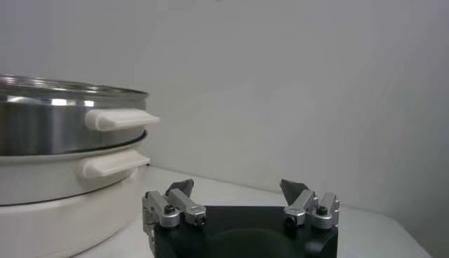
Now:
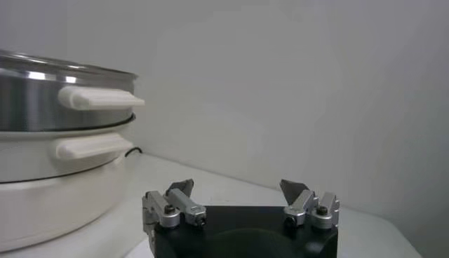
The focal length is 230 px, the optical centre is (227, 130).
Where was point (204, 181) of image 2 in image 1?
[212, 189]
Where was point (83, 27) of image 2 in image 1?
[87, 46]
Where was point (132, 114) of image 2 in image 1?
[144, 131]
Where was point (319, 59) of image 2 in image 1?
[317, 67]
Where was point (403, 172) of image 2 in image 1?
[403, 171]
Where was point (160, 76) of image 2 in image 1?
[164, 89]
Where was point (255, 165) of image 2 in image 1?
[261, 172]
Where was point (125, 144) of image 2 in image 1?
[144, 160]
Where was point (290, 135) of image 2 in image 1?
[292, 141]
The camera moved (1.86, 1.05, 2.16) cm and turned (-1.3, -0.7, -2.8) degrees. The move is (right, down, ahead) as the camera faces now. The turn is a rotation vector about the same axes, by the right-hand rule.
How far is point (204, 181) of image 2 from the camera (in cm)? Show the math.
Match in image 1: (212, 189)
Lens distortion: small
With the camera's turn undone = (212, 189) rotated by (1.3, 0.7, 2.8) degrees = (212, 183)
Disparity in x = 212 - 204 = 8 px, too small to triangulate
Depth by eye ≈ 54.8 cm
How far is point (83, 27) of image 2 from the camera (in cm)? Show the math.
Match in image 1: (87, 46)
Lens distortion: small
With the camera's turn undone = (87, 46) rotated by (1.3, 0.7, 2.8) degrees = (94, 34)
Disparity in x = 94 - 83 = 11 px
Pixels from centre = 94 - 227 = -133 px
Depth = (focal length * move right - pixels from centre * move ahead) / disparity = (230 * 1.86 - (-133) * 2.16) / 11 = (427.8 - (-287.28)) / 11 = 715.08 / 11 = 65.0 cm
